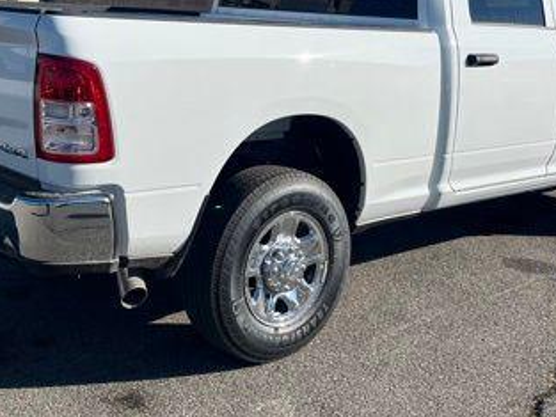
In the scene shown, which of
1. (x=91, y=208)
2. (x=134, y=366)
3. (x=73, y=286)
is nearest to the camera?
(x=91, y=208)

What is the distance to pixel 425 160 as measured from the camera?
4160mm

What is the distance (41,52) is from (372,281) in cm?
253

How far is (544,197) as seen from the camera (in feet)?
22.6

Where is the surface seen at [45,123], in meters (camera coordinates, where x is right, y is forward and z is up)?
(-0.82, 2.90, 0.30)

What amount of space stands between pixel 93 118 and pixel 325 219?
123 centimetres

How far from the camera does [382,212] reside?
4088 millimetres

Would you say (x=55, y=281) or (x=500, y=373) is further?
(x=55, y=281)

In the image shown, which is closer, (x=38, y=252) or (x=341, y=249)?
(x=38, y=252)

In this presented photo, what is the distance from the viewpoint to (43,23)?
2.83m

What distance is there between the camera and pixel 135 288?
3.16 metres

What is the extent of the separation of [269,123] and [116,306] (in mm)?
1432

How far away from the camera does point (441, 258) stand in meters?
5.21

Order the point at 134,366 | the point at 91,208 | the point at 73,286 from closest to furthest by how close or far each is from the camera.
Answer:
the point at 91,208 < the point at 134,366 < the point at 73,286

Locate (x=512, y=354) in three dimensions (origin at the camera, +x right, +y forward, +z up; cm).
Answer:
(107, 393, -66)

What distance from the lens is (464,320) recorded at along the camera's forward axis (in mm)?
4273

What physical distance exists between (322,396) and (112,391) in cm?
85

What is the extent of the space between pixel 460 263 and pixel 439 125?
1263 millimetres

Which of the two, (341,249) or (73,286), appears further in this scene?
(73,286)

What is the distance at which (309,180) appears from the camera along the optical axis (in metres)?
3.57

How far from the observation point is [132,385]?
137 inches

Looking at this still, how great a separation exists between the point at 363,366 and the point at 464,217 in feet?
8.95

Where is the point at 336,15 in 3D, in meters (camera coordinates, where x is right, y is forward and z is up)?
(0.32, 4.54, 1.07)
